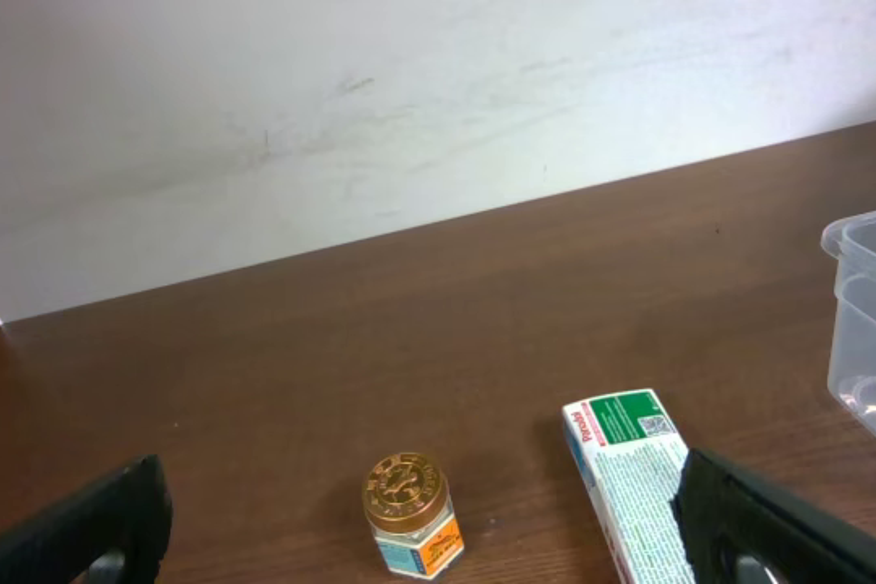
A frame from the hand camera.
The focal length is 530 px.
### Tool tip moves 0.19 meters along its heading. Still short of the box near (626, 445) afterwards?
no

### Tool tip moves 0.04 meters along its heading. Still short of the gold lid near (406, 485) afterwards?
yes

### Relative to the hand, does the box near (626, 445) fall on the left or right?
right

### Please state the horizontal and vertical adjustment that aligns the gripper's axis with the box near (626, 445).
right by 0.100 meters, down by 0.111 meters

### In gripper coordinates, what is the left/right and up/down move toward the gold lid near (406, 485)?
left by 0.010 meters, down by 0.112 meters

